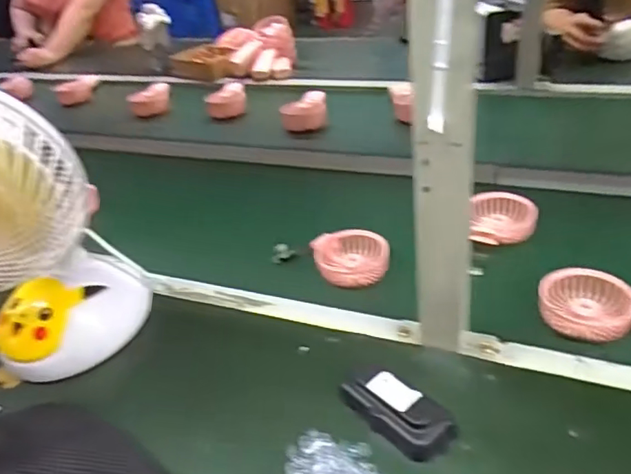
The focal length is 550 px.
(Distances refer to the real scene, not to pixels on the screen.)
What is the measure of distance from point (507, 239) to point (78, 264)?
1.737 feet

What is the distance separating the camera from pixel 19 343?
59.6 centimetres

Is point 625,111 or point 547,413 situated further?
point 625,111

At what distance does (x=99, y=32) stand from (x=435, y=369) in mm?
1927

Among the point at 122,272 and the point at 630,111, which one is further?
the point at 630,111

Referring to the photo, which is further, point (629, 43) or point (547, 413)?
point (629, 43)

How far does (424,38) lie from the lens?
1.308 ft

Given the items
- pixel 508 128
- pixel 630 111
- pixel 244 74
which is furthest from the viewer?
pixel 244 74

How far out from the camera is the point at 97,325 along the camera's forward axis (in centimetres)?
60.7

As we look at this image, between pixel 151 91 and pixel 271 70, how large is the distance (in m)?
0.294

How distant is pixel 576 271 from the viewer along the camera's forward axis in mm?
602

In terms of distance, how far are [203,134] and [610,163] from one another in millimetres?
858

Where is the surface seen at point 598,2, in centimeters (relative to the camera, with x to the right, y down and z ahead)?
(60.0, -49.6, 117.0)

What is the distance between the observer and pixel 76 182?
50.2 cm

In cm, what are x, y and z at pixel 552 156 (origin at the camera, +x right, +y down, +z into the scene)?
(49.1, -16.7, 114.3)

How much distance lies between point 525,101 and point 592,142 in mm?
156

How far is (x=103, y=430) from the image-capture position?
0.477 meters

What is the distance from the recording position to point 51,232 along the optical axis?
498mm

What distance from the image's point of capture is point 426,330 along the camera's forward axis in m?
0.537

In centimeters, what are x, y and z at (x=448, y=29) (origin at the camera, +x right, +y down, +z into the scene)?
(9.4, -14.6, 38.9)

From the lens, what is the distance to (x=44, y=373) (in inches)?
22.96

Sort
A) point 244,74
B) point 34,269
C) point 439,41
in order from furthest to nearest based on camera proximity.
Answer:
point 244,74 > point 34,269 > point 439,41

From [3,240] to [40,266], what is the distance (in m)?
0.044
